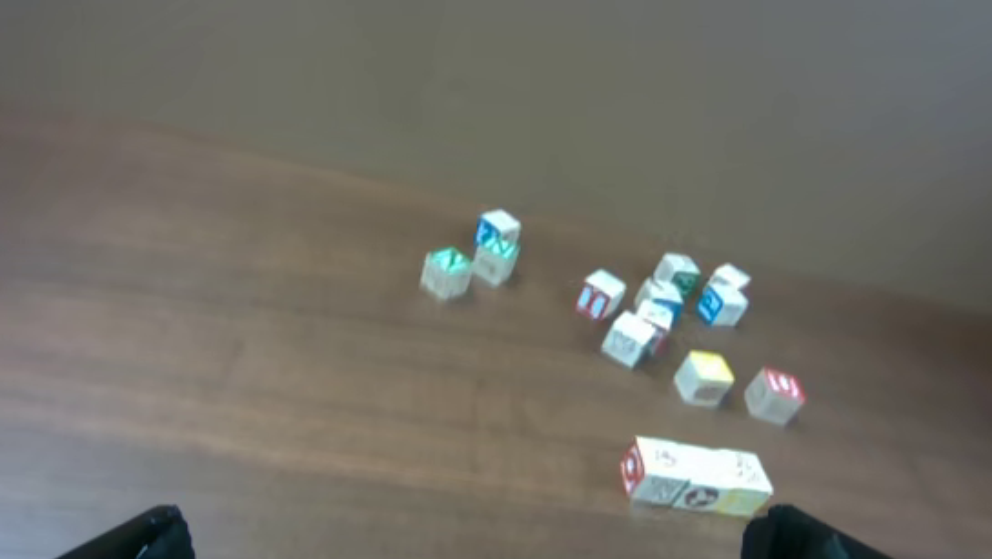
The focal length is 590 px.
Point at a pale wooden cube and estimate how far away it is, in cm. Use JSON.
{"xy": [774, 394], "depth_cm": 46.5}
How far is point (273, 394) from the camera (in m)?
0.373
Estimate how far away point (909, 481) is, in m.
0.467
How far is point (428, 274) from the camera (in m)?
0.495
